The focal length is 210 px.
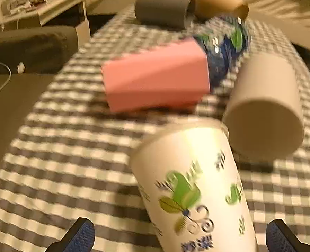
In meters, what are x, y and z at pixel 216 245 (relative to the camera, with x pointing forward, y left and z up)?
(0.088, -0.029, -0.057)

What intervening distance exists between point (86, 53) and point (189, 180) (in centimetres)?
27.8

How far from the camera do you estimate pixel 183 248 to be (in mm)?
93

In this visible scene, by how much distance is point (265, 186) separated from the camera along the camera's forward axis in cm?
15.9

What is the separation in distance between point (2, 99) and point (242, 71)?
699mm

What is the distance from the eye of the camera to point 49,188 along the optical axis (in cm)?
15.9

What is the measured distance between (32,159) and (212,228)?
17.1 cm

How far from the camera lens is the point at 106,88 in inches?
7.22

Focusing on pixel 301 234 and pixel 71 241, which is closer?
pixel 71 241

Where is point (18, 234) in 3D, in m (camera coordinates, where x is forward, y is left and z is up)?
(0.130, 0.115, -0.080)

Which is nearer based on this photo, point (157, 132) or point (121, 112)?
point (157, 132)

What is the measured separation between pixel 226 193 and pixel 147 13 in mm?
354

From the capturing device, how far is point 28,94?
0.578 metres

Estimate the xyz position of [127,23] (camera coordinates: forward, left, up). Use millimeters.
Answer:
(381, 57, 201)

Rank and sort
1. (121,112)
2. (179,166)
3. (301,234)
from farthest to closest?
(121,112), (301,234), (179,166)

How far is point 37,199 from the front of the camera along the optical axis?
152mm

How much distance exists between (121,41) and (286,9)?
1157 millimetres

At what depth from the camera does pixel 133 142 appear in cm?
19.1

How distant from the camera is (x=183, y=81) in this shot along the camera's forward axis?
0.189 meters

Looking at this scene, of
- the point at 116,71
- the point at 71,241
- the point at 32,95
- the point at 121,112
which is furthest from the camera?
the point at 32,95

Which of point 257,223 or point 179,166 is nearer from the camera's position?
point 179,166

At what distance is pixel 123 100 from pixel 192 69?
0.067 m

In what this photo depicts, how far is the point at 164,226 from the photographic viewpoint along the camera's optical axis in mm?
102
